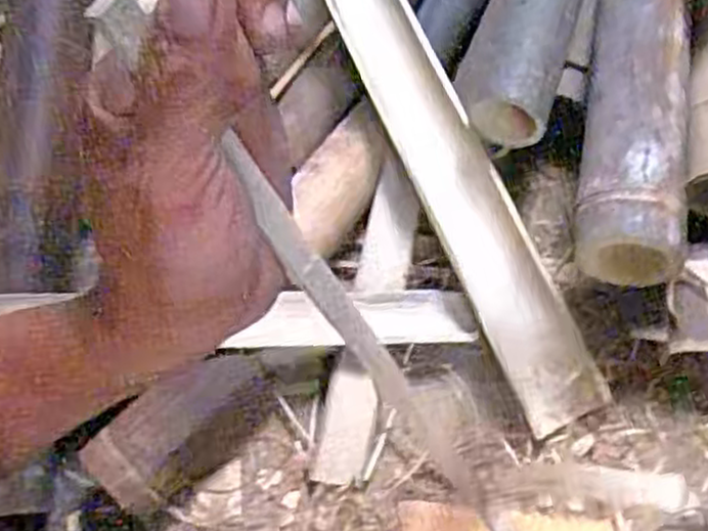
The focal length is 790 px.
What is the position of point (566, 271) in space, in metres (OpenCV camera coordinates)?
(0.191, 0.006, 0.691)

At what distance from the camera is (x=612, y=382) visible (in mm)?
626

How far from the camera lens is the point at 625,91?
2.016 ft

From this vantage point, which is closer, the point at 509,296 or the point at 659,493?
the point at 659,493

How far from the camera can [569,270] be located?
27.12 inches

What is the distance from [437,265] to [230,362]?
0.638 feet

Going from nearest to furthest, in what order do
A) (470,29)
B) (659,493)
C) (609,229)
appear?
1. (659,493)
2. (609,229)
3. (470,29)

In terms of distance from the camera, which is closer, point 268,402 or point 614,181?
point 614,181

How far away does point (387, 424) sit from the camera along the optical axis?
2.162 feet

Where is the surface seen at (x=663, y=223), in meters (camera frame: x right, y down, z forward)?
(0.225, -0.030, 0.550)

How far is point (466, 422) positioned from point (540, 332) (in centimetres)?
9.6

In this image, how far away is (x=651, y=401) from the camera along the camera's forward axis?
62.1cm

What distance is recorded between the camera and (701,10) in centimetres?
65.2

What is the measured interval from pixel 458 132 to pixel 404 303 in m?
0.16

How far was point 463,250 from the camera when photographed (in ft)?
2.27

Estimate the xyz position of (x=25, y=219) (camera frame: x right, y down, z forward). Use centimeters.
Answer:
(-29.6, -4.5, 76.3)

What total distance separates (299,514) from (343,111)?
0.35m

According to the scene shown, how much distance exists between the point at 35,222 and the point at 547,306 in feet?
1.54

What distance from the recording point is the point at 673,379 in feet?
2.05

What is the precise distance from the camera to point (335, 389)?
0.67 metres

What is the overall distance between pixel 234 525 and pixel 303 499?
55mm

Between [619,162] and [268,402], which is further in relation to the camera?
[268,402]

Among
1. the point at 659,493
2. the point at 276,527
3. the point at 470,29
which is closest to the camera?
the point at 659,493
